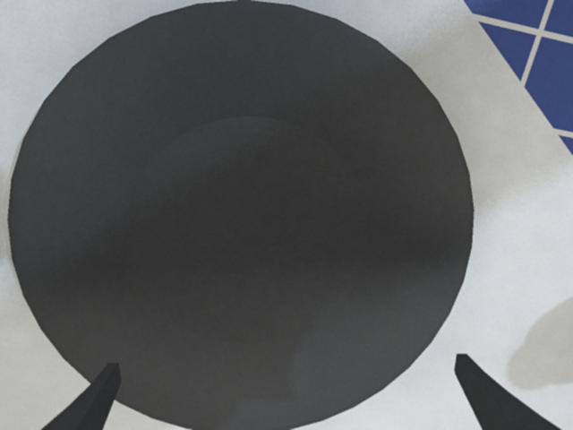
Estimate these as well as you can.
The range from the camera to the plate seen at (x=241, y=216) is 18.7 centimetres.
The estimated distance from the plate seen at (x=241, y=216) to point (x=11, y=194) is 8.6 centimetres.
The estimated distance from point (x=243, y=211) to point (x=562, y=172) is 14.2 centimetres.
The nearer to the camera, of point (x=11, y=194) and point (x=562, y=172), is point (x=11, y=194).
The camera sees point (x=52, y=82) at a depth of 16.9 centimetres.
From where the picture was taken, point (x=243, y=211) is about 18.6 centimetres away.
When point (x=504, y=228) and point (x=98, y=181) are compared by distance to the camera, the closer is point (x=98, y=181).
